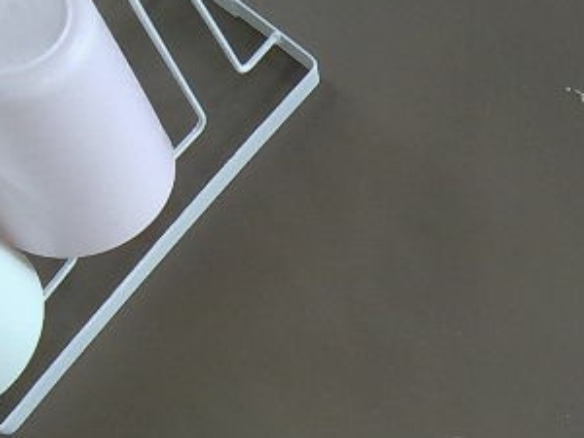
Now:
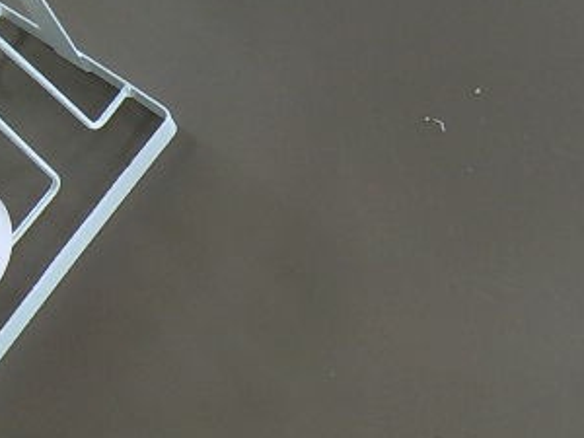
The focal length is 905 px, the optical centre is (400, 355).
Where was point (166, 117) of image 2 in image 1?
[312, 67]
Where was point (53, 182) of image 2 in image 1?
[199, 120]
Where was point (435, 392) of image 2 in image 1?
[558, 359]
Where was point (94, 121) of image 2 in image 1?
[243, 64]
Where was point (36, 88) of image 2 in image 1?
[185, 29]
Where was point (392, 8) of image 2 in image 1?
out of view
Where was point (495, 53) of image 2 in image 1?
out of view
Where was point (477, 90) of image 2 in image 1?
out of view
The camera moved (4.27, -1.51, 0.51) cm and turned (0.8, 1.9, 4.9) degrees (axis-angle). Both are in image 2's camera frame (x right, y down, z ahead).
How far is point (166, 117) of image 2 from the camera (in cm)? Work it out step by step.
Match in image 1: (312, 67)
Lens distortion: small
Without the rotation = (312, 67) rotated by (-0.8, -1.9, -4.9) degrees = (258, 89)
Parallax in x = 258 - 166 = 92 px
Pixels from centre = 258 - 400 = -142 px
Depth = (focal length * move right - pixels from centre * move ahead) / parallax = (905 * 4.27 - (-142) * 0.51) / 92 = (3864.35 - (-72.42)) / 92 = 3936.77 / 92 = 42.8 cm
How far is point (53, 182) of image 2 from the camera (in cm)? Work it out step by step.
Match in image 1: (199, 120)
Lens distortion: small
Without the rotation = (199, 120) rotated by (-0.8, -1.9, -4.9) degrees = (149, 151)
Parallax in x = 149 - 53 = 96 px
Pixels from centre = 149 - 400 = -251 px
Depth = (focal length * move right - pixels from centre * move ahead) / parallax = (905 * 4.27 - (-251) * 0.51) / 96 = (3864.35 - (-128.01)) / 96 = 3992.36 / 96 = 41.6 cm
